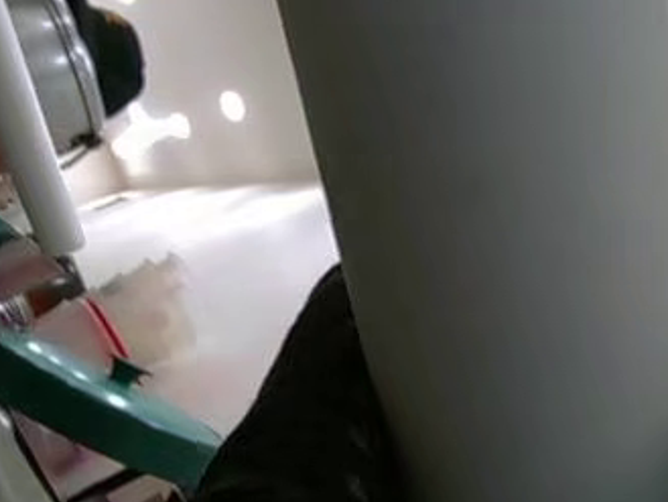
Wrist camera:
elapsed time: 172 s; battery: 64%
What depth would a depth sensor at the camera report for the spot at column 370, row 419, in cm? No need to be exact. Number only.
7
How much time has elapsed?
172 s
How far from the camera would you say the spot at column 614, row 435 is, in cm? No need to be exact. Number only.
6
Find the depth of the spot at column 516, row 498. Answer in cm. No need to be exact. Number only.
6
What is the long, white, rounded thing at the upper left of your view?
A white rod or tube
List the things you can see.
A big grey surface, a black shape, a green bar-like piece, a white rod, a silver and black object, something with a red edge, and a pale surface with bright spots.
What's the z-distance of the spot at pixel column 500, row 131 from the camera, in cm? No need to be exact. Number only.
5
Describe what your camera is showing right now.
A large plain grey surface fills the right side, with a dark shape beside it and, to the left, a cluttered area with a green bar-like object in front of a brightly lit pale surface.
